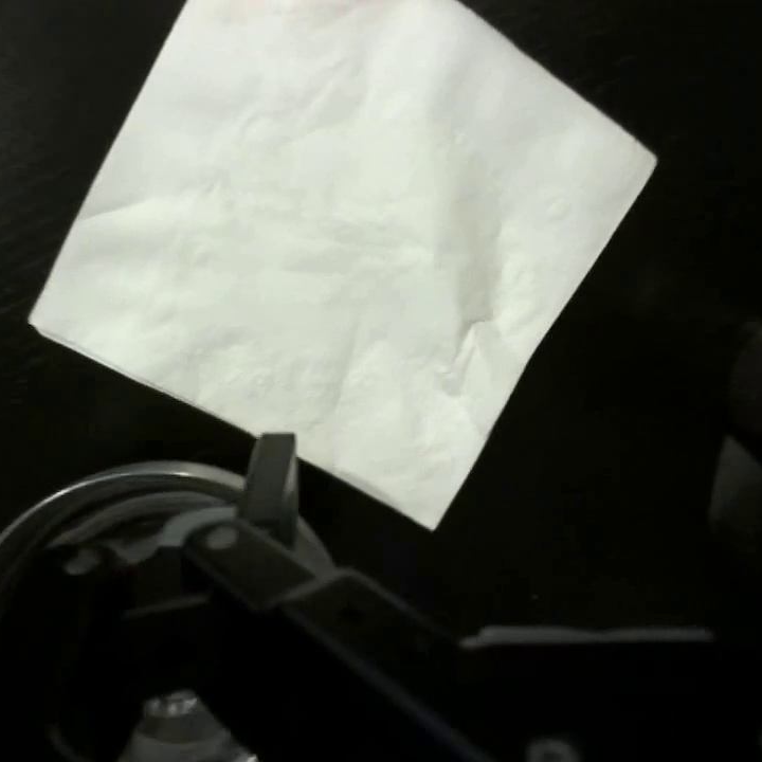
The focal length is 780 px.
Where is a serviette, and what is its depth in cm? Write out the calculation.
Pixel: (328, 242)
Edge pixels: (131, 109), (555, 321)
Apparent span = sqrt((555 - 131)^2 + (321 - 109)^2) = 474 px
Real span ≈ 16.7 cm
Depth = focal length * real span / apparent span = 780 * 16.7 / 474 = 27.5 cm
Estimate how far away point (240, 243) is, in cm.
27.1
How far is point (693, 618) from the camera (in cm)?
32.5
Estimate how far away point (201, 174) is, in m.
0.265
